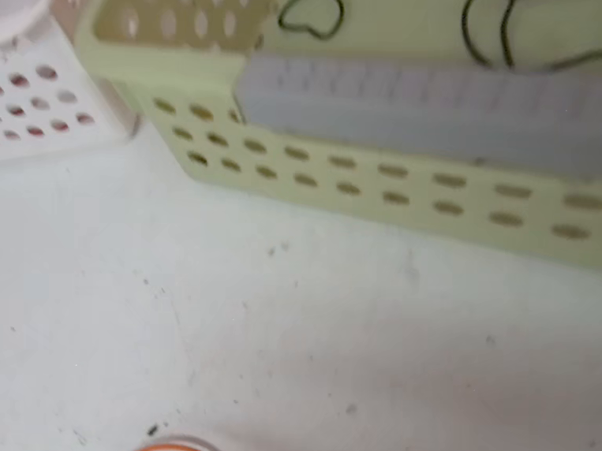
measured depth of the point at (40, 275) (cm):
23.2
range delta the point at (61, 177) minus the point at (548, 222) (cm):
8.4
the point at (127, 69)-the point at (367, 374) closer to camera:
point at (127, 69)
nearer of the point at (289, 348) and the point at (483, 24):
point at (289, 348)
the point at (483, 24) distance from the point at (367, 374) (cm):
13.0
